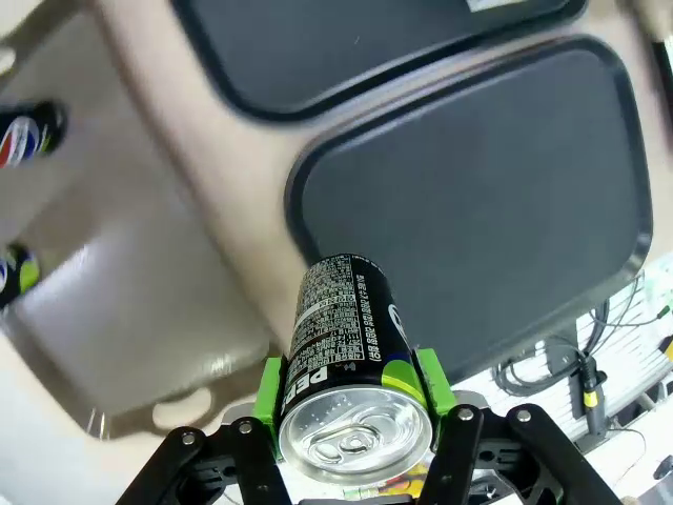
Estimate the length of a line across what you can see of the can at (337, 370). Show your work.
Actual size ≈ 4.3 cm
Endpoints: (287, 370), (415, 370)
Size in the image = 415 − 287 = 128 px
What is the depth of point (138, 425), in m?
0.349
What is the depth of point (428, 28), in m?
0.245
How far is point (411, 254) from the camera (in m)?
0.311
